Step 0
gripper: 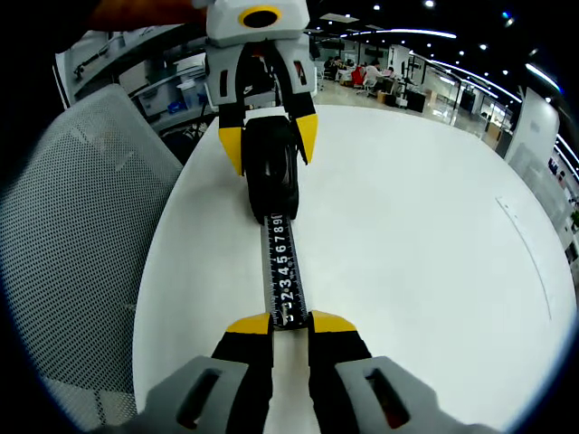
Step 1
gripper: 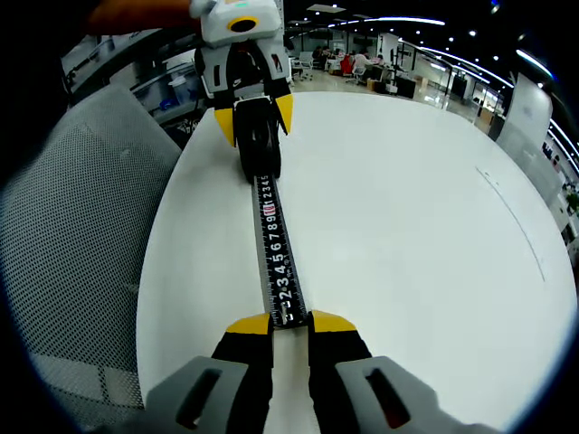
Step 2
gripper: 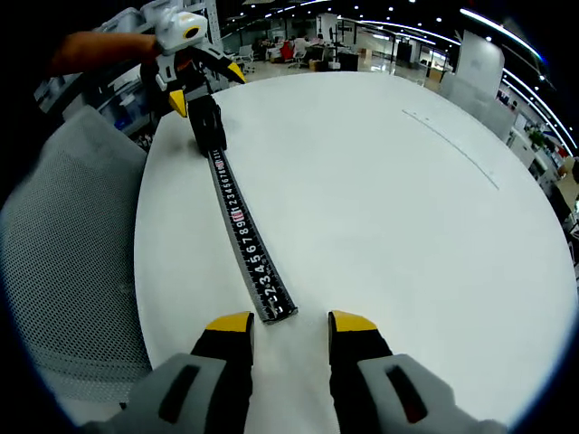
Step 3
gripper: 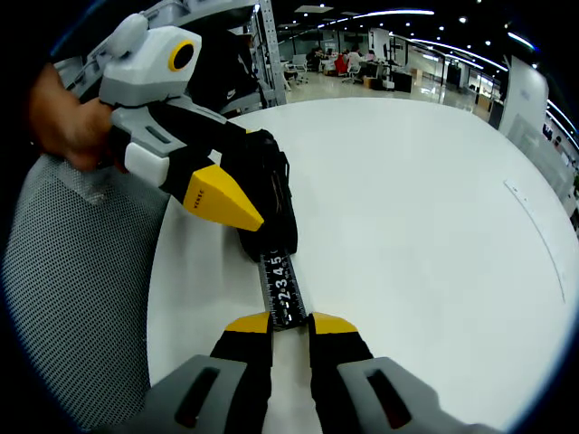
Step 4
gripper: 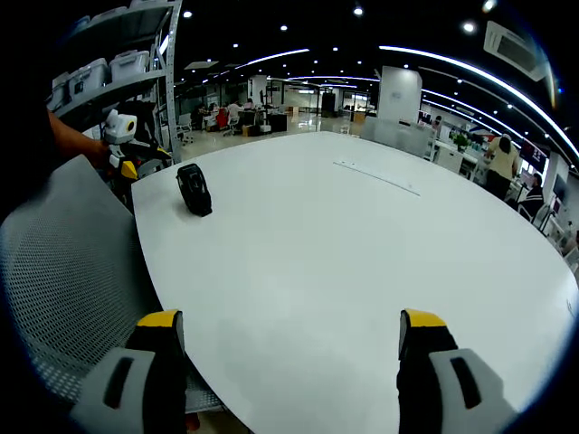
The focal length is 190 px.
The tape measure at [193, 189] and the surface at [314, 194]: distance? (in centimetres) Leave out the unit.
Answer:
24.8
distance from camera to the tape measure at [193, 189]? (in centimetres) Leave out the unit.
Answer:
31.5
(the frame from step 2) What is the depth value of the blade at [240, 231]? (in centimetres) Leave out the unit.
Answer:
16.8
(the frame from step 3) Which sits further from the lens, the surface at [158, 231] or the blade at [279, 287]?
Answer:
surface at [158, 231]
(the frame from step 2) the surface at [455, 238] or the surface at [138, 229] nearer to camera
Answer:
surface at [455, 238]
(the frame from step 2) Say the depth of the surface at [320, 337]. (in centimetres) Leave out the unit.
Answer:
12.5
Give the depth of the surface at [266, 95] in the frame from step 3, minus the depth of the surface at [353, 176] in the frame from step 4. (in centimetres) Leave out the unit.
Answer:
27.8
